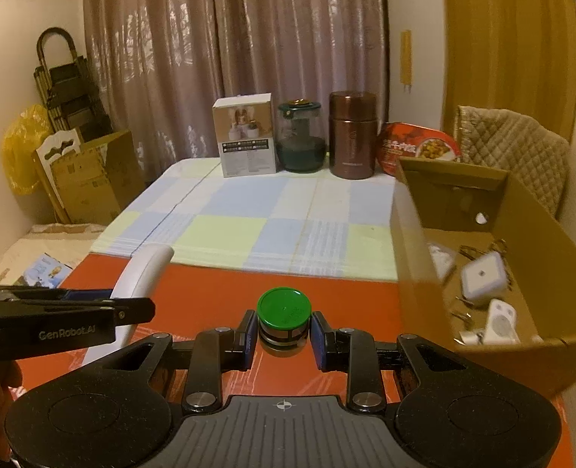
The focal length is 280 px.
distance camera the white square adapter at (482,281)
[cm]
That's 30.3 centimetres.
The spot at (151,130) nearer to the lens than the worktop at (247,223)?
no
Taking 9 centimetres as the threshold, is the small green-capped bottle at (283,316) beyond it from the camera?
yes
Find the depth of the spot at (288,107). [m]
Somewhere near 0.604 metres.
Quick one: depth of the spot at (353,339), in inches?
Depth: 3.4 inches.
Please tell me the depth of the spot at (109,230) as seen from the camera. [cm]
Roughly 53.9 centimetres from the viewpoint.
